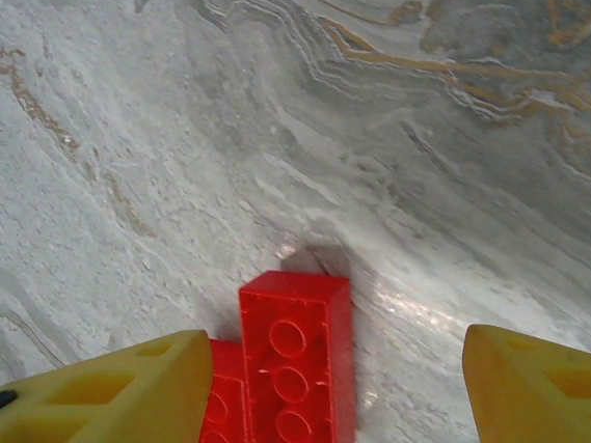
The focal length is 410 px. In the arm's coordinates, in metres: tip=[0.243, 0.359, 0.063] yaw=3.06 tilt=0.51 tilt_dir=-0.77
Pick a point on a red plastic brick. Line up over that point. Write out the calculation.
Red plastic brick: pixel (296, 313)
Spot straight below the gripper: (390, 285)
Error right in the image ≈ -0.024 m
Error up in the image ≈ -0.005 m
Image right, in the arm's axes = (cos(yaw), sin(yaw)) = (cos(3.06), sin(3.06)) = (-0.997, 0.082)
Image up, in the arm's axes = (-sin(yaw), cos(yaw)) = (-0.082, -0.997)
Move = error right · image right + error up · image up = -0.024 · (-0.997, 0.082) + (-0.005) · (-0.082, -0.997) = (0.024, 0.003) m
Goal = tip + move = (0.243, 0.359) + (0.024, 0.003) = (0.267, 0.362) m
Length of the move = √(0.024² + 0.003²) = 0.024 m
Lined up already (within 0.02 m)? 0.024 ≥ 0.02, so no
